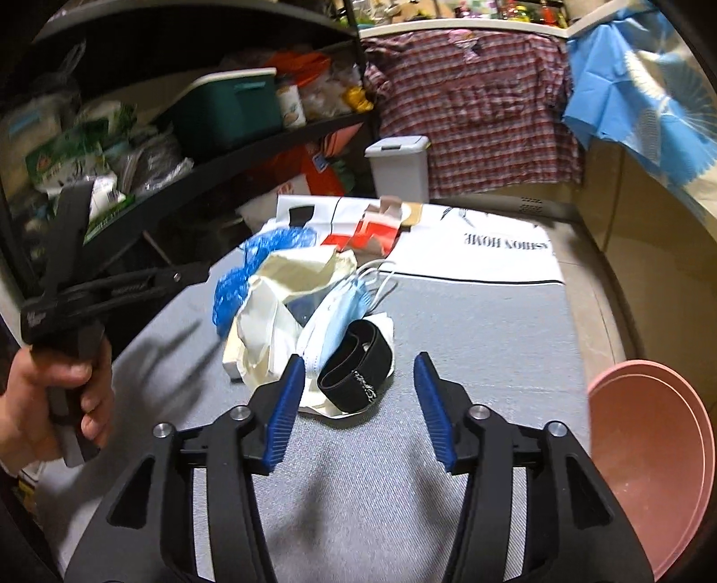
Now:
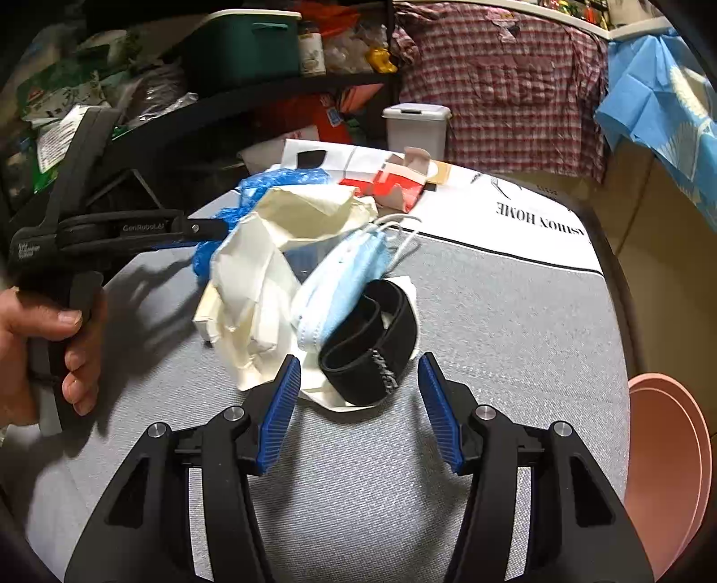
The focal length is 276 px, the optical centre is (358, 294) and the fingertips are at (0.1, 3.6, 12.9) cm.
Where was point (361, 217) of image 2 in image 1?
[344, 269]
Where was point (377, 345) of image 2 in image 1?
[358, 367]
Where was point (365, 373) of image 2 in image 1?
[351, 387]
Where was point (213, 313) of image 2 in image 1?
[240, 355]
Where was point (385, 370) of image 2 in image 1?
[365, 384]
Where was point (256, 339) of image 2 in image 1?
[272, 371]
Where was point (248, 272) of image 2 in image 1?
[261, 323]
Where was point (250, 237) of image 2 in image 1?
[259, 296]
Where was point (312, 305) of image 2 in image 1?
[311, 343]
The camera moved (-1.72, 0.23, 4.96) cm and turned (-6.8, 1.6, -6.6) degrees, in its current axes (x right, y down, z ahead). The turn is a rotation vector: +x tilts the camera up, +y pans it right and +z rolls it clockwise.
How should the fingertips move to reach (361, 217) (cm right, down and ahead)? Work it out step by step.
In image 1: (344, 269)
Lens distortion: small
Without the rotation = (344, 269) rotated by (6.8, -1.6, 6.6) degrees = (341, 234)
Disparity in x = 341 − 361 = -20 px
Pixels from centre = 341 − 358 = -17 px
Depth = (focal length × move right − pixels from centre × move ahead) / disparity = (276 × (-1.72) − (-17) × 4.96) / (-20) = (-474.72 − (-84.32)) / (-20) = -390.4 / (-20) = 19.5 cm
Right of the camera ≈ 0.3 cm
Down from the camera ≈ -5.6 cm
From the fingertips = (right, down, depth) − fingertips = (0.3, -5.6, 19.5) − (0.1, 3.6, 12.9) = (0.2, -9.2, 6.6) cm
Would the fingertips close on that exact spot? no
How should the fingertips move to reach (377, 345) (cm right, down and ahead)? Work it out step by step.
In image 1: (358, 367)
Lens distortion: small
Without the rotation = (358, 367) rotated by (6.8, -1.6, 6.6) degrees = (344, 332)
Disparity in x = 344 − 377 = -33 px
Pixels from centre = 344 − 358 = -14 px
Depth = (focal length × move right − pixels from centre × move ahead) / disparity = (276 × (-1.72) − (-14) × 4.96) / (-33) = (-474.72 − (-69.44)) / (-33) = -405.28 / (-33) = 12.3 cm
Right of the camera = (x − centre x) × depth / focal length = (377 − 358) × 12.3 / 276 = 0.8 cm
Down from the camera = (y − centre y) × depth / focal length = (345 − 294) × 12.3 / 276 = 2.3 cm
From the fingertips = (right, down, depth) − fingertips = (0.8, 2.3, 12.3) − (0.1, 3.6, 12.9) = (0.7, -1.3, -0.6) cm
Would the fingertips close on that exact spot? maybe
